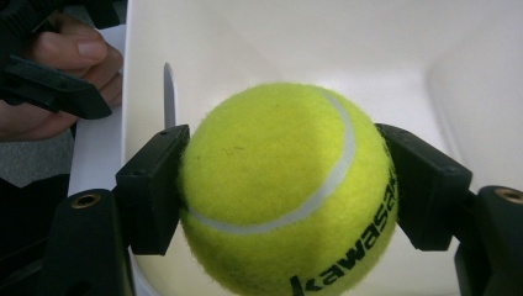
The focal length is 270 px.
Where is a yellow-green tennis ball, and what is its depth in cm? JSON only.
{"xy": [289, 212], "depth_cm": 6.5}
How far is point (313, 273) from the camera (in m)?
0.067
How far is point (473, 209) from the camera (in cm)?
6.9
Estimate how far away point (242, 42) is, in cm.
21.4
